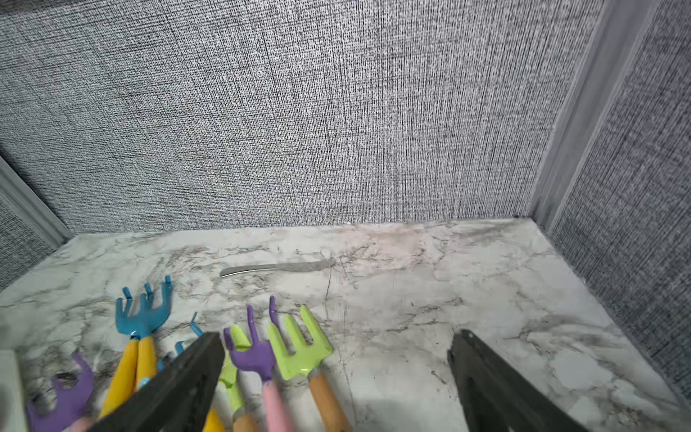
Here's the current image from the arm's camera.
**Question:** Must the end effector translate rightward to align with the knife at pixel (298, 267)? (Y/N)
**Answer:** N

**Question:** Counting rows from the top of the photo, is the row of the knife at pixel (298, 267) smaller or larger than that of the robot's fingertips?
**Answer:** smaller

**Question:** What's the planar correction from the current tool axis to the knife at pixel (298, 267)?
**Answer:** left: 3.0 inches / down: 8.4 inches

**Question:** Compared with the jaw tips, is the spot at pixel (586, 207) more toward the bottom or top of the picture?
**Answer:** top

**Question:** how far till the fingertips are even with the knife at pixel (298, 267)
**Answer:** about 12.1 inches

